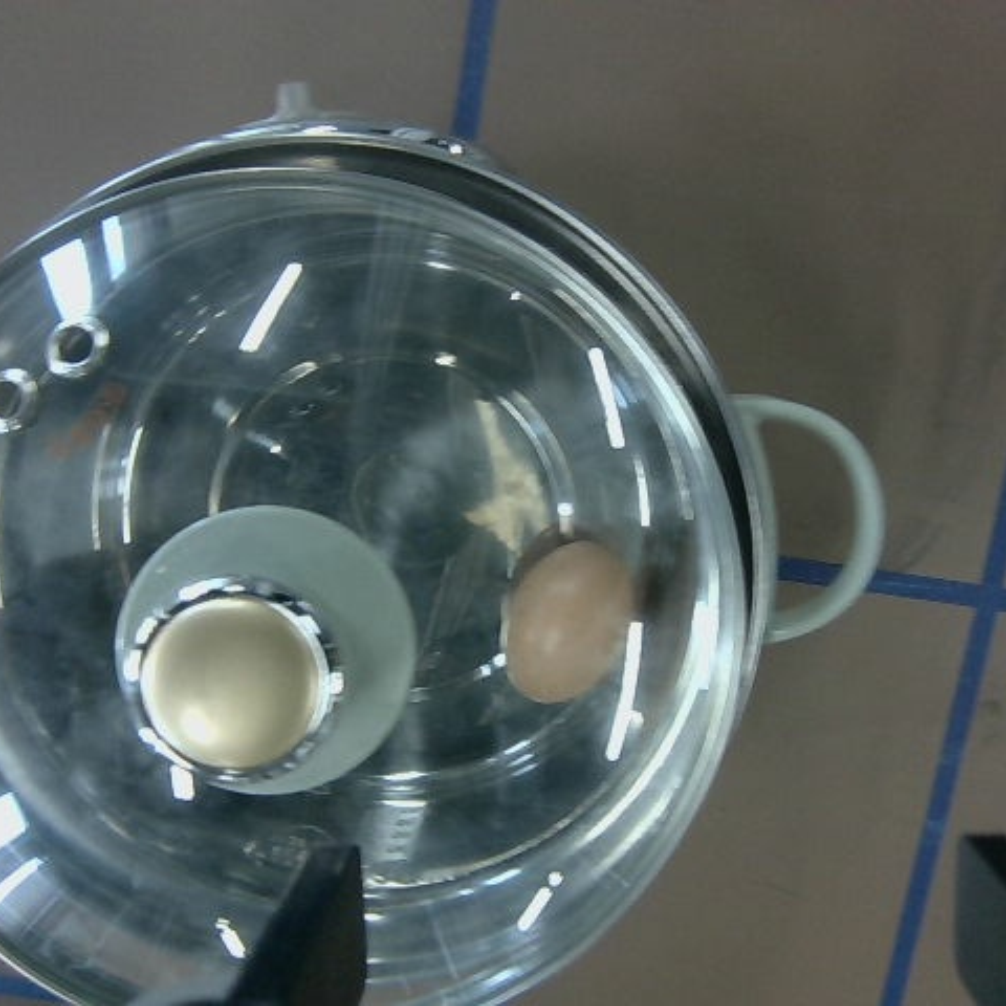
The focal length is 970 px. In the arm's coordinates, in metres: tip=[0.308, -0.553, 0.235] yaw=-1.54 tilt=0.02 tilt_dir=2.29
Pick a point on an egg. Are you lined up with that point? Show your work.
Egg: pixel (571, 606)
Where the gripper would land: (624, 634)
Gap right in the picture ~ -0.018 m
Gap up in the picture ~ 0.010 m
Picture right, in the arm's axes = (cos(yaw), sin(yaw)) = (cos(-1.54), sin(-1.54)) = (0.031, -1.000)
Picture up, in the arm's axes = (-sin(yaw), cos(yaw)) = (1.000, 0.031)
Move = gap right * picture right + gap up * picture up = -0.018 * (0.031, -1.000) + 0.010 * (1.000, 0.031) = (0.009, 0.018) m
Goal = tip + move = (0.308, -0.553) + (0.009, 0.018) = (0.317, -0.535) m
Length of the move = sqrt(0.009**2 + 0.018**2) = 0.02012 m
Lined up (within 0.02 m)? 0.02012 >= 0.02, so no
